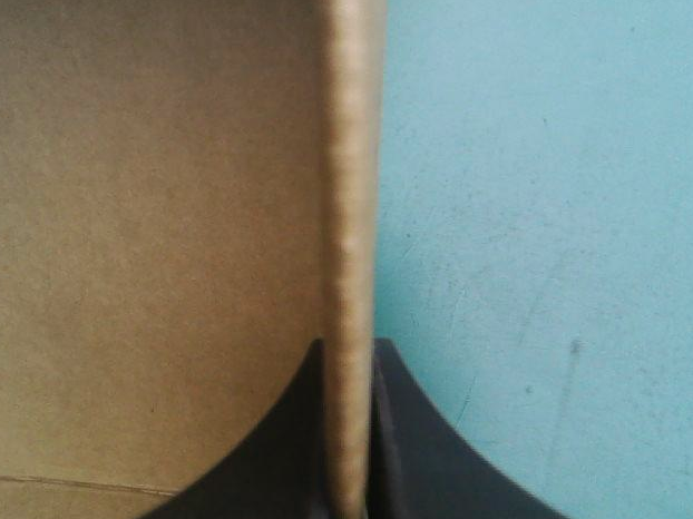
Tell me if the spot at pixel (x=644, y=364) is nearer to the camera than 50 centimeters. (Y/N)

Y

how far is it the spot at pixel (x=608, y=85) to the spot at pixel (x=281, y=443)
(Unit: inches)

approx. 14.1 inches

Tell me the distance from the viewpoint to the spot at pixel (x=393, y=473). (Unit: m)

approx. 0.075 meters

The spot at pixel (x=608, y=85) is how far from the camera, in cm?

approx. 35.7 centimeters

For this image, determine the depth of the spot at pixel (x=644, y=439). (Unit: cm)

approx. 32.3 centimeters

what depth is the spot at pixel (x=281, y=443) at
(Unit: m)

approx. 0.080 meters

